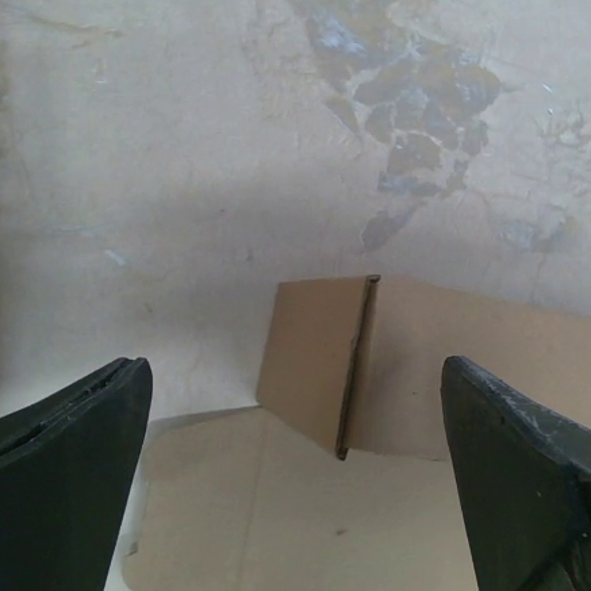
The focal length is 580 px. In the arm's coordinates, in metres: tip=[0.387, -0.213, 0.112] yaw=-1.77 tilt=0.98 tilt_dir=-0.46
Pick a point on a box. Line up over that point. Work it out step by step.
Box: pixel (315, 355)
Spot straight below the gripper: (219, 354)
Offset right in the picture ≈ 0.019 m
Offset up in the picture ≈ 0.002 m
Picture right, in the arm's axes = (cos(yaw), sin(yaw)) = (cos(-1.77), sin(-1.77)) = (-0.198, -0.980)
Picture up, in the arm's axes = (-sin(yaw), cos(yaw)) = (0.980, -0.198)
Move = offset right × picture right + offset up × picture up = 0.019 × (-0.198, -0.980) + 0.002 × (0.980, -0.198) = (-0.002, -0.019) m
Target = tip + move = (0.387, -0.213) + (-0.002, -0.019) = (0.385, -0.232) m
Distance to move = √((-0.002)² + (-0.019)²) = 0.019 m
Lined up before moving (within 0.02 m)? 0.019 < 0.02, so yes
